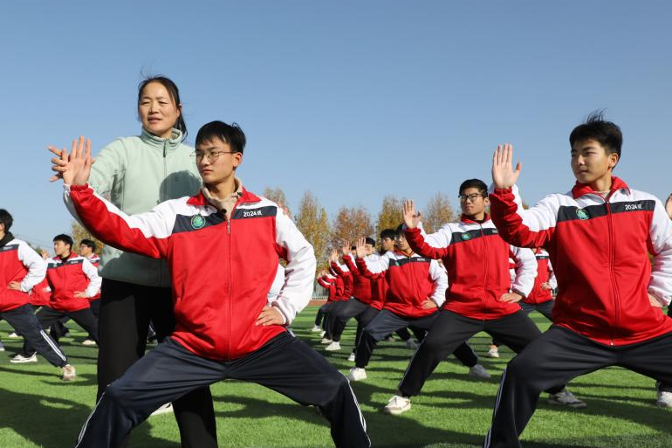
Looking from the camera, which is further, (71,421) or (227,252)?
(71,421)

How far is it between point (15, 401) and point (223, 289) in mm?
5009

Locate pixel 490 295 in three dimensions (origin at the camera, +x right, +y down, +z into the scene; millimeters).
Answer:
(1586, 734, 6064)

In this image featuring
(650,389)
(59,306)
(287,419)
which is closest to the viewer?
(287,419)

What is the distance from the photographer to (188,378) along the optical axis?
353cm

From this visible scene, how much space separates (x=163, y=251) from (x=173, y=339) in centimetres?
52

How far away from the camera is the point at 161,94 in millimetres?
4131

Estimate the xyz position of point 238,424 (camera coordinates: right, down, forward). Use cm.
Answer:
(-90, 187, 559)

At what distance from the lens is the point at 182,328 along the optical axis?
3.63m

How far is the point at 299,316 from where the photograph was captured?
90.9 ft

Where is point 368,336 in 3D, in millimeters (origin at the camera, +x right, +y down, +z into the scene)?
(468, 1610, 8524)

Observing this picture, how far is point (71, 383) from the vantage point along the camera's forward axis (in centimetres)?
848

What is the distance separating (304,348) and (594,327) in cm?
186

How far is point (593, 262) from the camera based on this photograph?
3795mm

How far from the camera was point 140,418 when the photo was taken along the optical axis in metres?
3.50

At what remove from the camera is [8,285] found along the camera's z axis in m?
9.18

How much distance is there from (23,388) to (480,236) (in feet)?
20.7

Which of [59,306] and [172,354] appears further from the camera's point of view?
[59,306]

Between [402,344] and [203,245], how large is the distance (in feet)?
36.1

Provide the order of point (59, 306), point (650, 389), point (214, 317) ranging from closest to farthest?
point (214, 317)
point (650, 389)
point (59, 306)

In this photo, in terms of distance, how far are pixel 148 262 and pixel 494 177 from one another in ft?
7.39

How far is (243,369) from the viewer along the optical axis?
3595 mm

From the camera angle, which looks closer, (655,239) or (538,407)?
(655,239)
